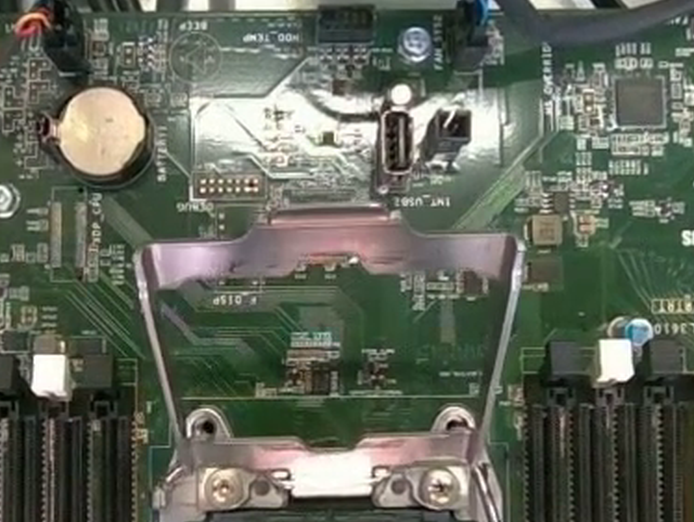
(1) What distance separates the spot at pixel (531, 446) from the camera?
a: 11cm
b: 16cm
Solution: b
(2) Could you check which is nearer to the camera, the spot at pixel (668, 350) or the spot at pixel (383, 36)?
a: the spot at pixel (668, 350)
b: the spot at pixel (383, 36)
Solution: a
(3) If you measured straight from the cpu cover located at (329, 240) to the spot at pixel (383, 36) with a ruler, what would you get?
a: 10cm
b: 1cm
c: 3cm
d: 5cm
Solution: d
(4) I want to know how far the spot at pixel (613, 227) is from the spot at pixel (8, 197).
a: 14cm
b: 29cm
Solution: a
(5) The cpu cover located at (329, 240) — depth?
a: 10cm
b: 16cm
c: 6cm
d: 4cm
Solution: b
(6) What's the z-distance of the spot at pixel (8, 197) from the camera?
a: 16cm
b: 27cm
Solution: a
